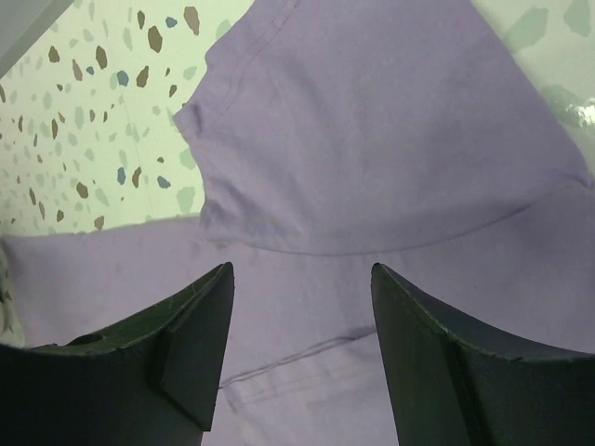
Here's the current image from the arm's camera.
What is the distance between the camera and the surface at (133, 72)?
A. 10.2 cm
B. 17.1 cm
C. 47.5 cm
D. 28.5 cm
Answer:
D
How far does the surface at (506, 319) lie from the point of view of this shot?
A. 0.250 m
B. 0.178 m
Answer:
B
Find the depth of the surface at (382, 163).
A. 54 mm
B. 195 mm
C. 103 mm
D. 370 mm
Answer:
B
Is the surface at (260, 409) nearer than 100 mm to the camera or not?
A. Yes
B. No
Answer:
B
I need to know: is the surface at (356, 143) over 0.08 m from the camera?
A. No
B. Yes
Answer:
B
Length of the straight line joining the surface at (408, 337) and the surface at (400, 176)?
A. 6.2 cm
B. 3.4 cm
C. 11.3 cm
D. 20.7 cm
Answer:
C
